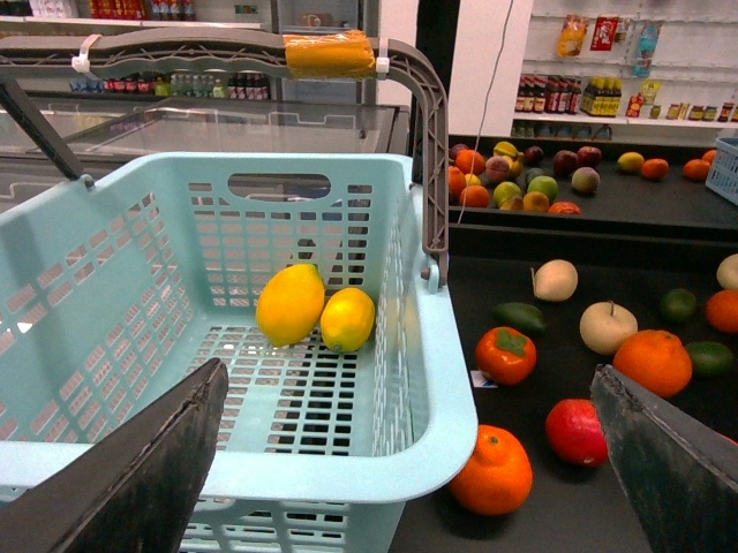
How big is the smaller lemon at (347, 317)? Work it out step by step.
Physical size ≈ 6.7 cm
Edge pixels: (347, 288), (347, 351)
Size in pixels = 351 − 288 = 63 px
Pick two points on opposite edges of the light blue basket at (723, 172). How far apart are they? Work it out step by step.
Physical size ≈ 16.6 cm
Edge pixels: (721, 138), (721, 195)
Size in pixels = 195 − 138 = 57 px
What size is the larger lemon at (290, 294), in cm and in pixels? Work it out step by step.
Physical size ≈ 8.0 cm
Edge pixels: (290, 266), (290, 343)
Size in pixels = 343 − 266 = 77 px
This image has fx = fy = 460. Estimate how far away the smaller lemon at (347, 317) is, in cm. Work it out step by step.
Depth = focal length × physical size / size in pixels = 460 × 6.7 / 63 = 48.9 cm
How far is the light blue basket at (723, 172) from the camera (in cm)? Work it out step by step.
Depth = focal length × physical size / size in pixels = 460 × 16.6 / 57 = 134.0 cm
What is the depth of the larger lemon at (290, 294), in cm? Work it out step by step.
Depth = focal length × physical size / size in pixels = 460 × 8.0 / 77 = 47.8 cm
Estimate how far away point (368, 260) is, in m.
0.50
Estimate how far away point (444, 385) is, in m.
0.19
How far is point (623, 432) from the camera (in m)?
0.09
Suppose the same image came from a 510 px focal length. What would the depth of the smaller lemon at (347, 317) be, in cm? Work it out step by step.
Depth = focal length × physical size / size in pixels = 510 × 6.7 / 63 = 54.2 cm
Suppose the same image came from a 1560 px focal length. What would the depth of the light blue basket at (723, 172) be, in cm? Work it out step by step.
Depth = focal length × physical size / size in pixels = 1560 × 16.6 / 57 = 454.3 cm
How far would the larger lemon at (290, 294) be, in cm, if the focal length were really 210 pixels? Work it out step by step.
Depth = focal length × physical size / size in pixels = 210 × 8.0 / 77 = 21.8 cm
